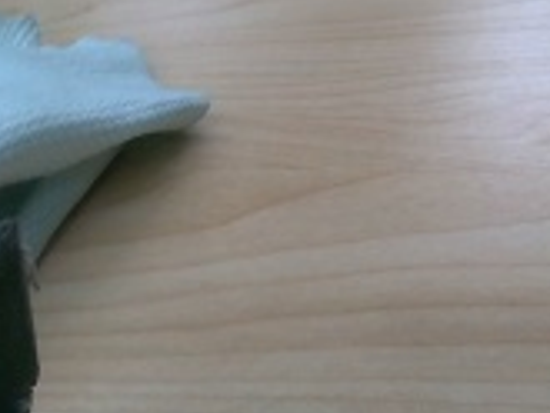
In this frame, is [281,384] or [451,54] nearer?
[281,384]

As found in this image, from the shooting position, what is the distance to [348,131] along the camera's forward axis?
204 mm

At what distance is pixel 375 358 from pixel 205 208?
6.5cm

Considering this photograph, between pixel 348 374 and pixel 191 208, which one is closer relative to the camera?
pixel 348 374

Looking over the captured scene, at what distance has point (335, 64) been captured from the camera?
0.755 ft

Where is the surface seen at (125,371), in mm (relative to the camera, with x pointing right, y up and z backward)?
(-32, -35, -157)

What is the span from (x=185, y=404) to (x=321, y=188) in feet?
0.221

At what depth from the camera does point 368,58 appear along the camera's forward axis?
23.0 centimetres

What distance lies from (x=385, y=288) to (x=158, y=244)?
0.059m

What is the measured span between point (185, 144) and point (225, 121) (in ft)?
0.048

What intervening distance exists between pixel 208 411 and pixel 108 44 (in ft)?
0.460

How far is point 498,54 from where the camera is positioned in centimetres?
22.0

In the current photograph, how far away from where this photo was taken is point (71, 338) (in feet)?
0.544

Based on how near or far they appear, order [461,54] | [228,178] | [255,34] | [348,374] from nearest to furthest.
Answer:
[348,374]
[228,178]
[461,54]
[255,34]

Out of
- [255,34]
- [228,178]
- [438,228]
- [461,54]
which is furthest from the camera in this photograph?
[255,34]

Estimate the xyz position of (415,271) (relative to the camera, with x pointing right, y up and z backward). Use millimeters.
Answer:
(32, -15, -163)

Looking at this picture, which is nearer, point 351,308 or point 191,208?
point 351,308

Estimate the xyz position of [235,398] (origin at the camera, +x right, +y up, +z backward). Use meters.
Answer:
(-0.008, -0.039, -0.147)

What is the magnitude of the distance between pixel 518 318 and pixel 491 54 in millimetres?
102

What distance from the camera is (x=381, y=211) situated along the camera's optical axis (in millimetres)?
179

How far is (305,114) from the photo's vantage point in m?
0.213

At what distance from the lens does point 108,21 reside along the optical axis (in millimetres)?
276

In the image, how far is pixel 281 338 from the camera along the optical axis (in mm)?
156
